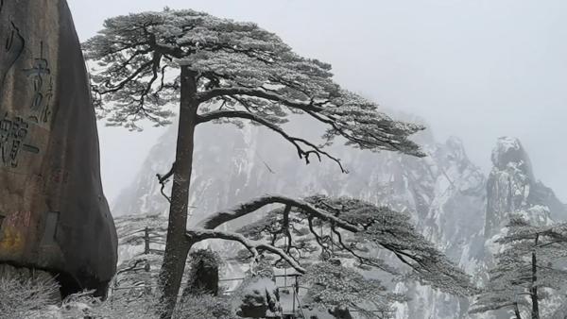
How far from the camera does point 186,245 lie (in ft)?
31.4

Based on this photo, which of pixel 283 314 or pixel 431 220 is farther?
pixel 431 220

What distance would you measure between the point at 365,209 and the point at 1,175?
663 cm

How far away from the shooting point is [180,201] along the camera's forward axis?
9.82 meters

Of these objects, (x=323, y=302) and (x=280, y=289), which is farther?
(x=280, y=289)

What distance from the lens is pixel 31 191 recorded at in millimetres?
5656

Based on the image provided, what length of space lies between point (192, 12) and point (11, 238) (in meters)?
5.38

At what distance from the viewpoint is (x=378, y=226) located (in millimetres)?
9602

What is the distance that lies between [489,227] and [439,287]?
61.6 meters

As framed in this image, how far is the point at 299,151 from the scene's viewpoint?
10.7 metres

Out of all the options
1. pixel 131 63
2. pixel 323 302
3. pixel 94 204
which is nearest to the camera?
pixel 94 204

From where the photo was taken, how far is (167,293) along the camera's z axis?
906 cm

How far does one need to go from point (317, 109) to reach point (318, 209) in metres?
2.44

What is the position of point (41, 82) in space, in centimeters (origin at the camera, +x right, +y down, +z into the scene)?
(-288, -92, 578)

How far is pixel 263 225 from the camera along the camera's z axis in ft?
38.9

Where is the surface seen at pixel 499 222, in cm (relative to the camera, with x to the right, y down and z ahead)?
(2837, 826, 6388)

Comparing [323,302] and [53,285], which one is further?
[323,302]

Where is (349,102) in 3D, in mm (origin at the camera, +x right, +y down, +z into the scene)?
(1160, -1010, 8586)

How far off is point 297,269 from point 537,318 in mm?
10758

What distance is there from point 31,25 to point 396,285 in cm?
6188

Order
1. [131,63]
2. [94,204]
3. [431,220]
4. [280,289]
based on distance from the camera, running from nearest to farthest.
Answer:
1. [94,204]
2. [131,63]
3. [280,289]
4. [431,220]

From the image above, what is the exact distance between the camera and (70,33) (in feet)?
21.3

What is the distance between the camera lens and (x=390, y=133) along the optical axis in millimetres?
8953
